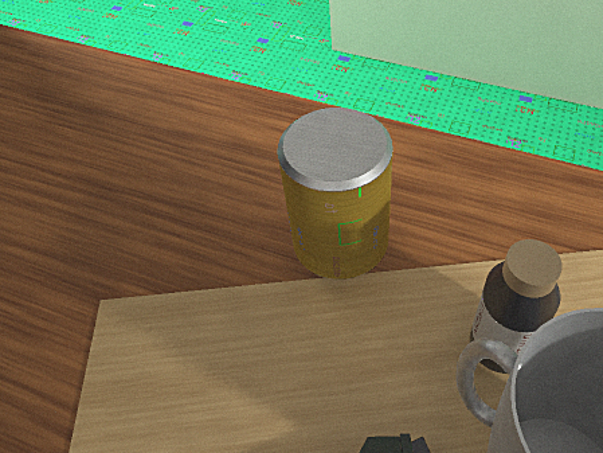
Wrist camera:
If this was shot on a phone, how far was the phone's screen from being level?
37 deg
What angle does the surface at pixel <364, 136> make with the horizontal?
0 deg
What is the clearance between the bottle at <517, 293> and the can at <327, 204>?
8cm
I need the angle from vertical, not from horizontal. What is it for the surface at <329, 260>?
0 deg
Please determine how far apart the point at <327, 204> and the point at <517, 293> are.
12cm
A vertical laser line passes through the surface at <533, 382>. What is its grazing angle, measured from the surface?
4 deg
